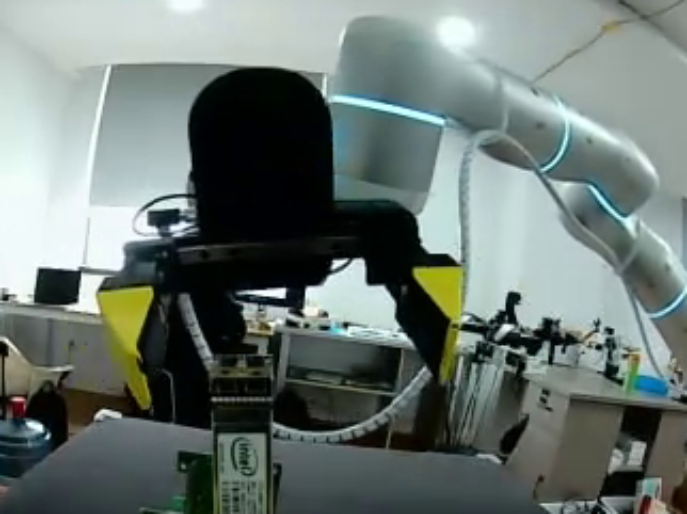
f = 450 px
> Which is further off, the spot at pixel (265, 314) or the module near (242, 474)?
The spot at pixel (265, 314).
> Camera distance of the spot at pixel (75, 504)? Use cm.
Roughly 35.0 cm.
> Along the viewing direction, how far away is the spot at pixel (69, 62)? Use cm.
Roughly 277.0 cm.
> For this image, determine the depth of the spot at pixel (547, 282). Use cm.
Roughly 309.2 cm.
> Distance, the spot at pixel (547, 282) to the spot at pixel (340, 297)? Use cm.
Roughly 154.7 cm.
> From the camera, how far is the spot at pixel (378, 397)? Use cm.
Roughly 275.4 cm.
